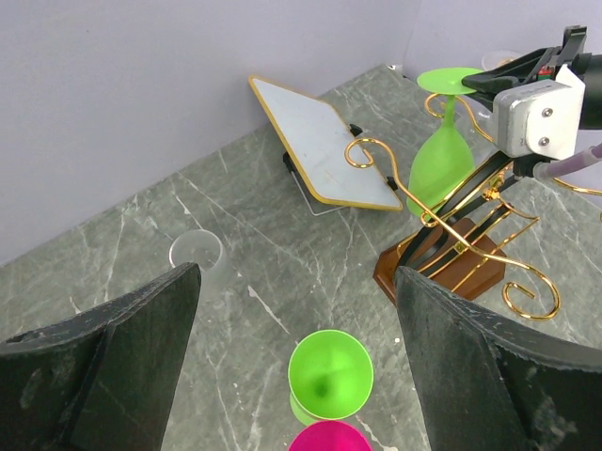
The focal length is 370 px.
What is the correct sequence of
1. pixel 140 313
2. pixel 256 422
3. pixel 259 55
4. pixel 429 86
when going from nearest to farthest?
pixel 140 313, pixel 429 86, pixel 256 422, pixel 259 55

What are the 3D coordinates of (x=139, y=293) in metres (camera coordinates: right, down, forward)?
(-0.048, 0.020, 0.109)

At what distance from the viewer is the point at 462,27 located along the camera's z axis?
2.456 ft

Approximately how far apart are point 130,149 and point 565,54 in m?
0.570

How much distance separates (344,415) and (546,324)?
40.0cm

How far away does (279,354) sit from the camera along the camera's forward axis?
520 mm

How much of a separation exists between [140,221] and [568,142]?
59.7 cm

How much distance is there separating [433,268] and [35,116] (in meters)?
0.588

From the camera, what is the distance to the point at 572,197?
0.696 metres

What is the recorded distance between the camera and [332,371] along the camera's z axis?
1.442ft

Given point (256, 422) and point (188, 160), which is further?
point (188, 160)

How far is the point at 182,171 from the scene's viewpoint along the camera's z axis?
2.264ft

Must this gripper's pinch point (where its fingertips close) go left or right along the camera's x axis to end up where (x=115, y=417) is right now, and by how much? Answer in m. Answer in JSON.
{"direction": "left", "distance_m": 0.044}

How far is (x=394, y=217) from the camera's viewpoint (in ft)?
2.145

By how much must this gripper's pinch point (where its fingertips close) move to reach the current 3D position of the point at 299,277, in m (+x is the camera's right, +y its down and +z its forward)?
(-0.002, 0.060, 0.436)

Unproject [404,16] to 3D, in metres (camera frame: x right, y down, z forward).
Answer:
(0.229, -0.462, 0.796)

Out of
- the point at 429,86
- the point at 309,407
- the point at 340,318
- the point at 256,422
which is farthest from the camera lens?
the point at 340,318

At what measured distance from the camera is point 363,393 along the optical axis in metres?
0.358

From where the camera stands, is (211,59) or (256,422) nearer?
(256,422)

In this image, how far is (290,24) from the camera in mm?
630

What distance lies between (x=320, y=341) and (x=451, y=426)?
0.996ft

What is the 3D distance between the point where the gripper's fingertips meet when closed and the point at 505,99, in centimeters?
19.3

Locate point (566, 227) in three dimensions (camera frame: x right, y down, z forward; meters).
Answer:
(0.481, 0.000, 0.657)

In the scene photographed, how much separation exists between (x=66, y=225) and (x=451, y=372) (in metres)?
0.670

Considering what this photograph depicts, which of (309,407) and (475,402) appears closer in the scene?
(475,402)

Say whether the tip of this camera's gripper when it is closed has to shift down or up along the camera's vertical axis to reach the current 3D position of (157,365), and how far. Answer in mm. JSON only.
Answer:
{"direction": "down", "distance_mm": 22}

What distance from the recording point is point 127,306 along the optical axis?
9.8cm
